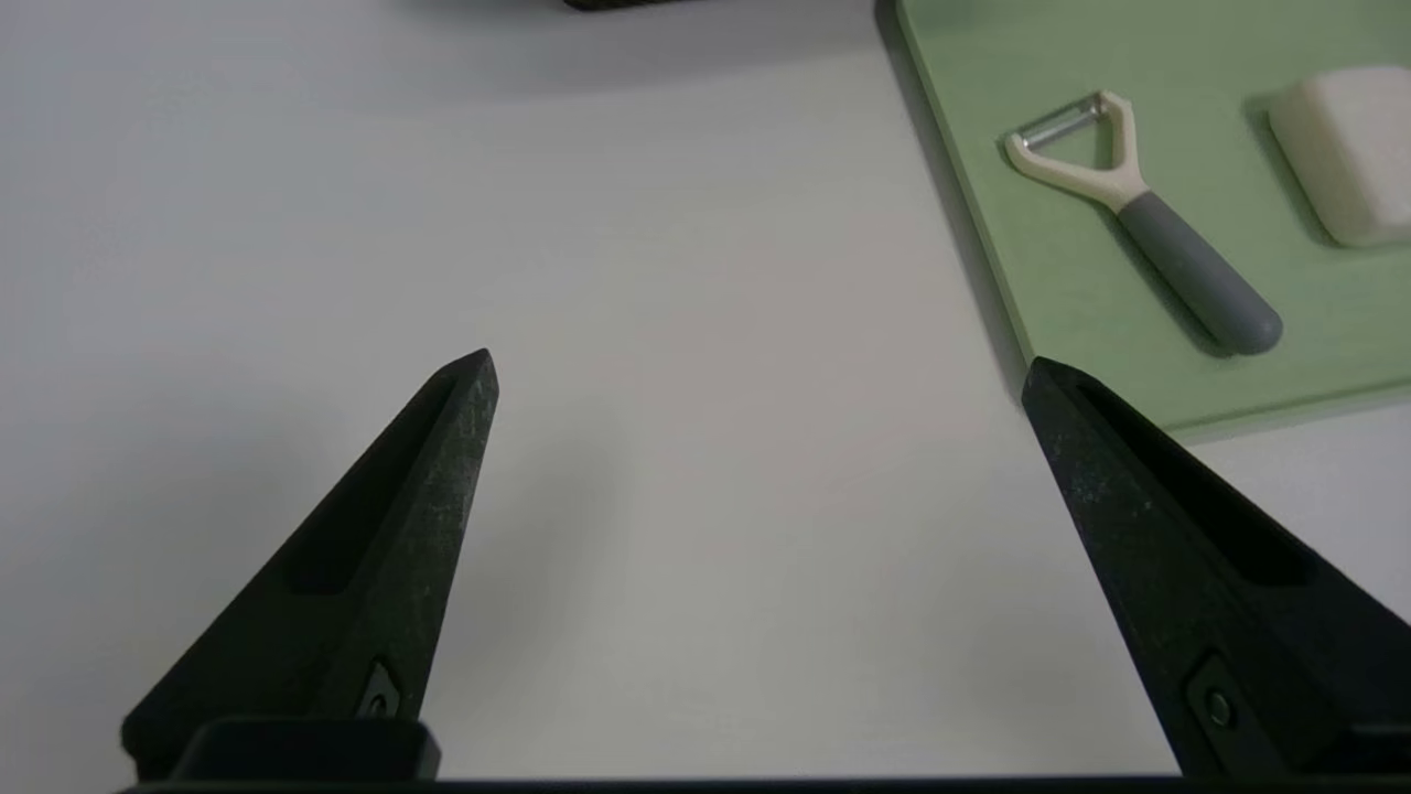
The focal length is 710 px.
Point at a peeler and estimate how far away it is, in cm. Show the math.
Pixel: (1231, 310)
Endpoints: (1048, 114), (1269, 304)
Apparent size = √((1269 − 1048)² + (304 − 114)²) = 291 px
Physical size ≈ 12.9 cm
Depth = focal length × physical size ÷ apparent size = 710 × 12.9 ÷ 291 = 31.5 cm
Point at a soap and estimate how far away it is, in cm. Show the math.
Pixel: (1339, 117)
Endpoints: (1339, 71), (1339, 242)
Apparent size = 242 − 71 = 171 px
Physical size ≈ 7.9 cm
Depth = focal length × physical size ÷ apparent size = 710 × 7.9 ÷ 171 = 32.8 cm
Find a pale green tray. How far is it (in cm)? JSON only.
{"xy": [1197, 58], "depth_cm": 36.2}
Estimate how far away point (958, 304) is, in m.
0.308
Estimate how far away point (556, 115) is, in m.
0.326
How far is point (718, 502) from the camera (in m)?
0.272
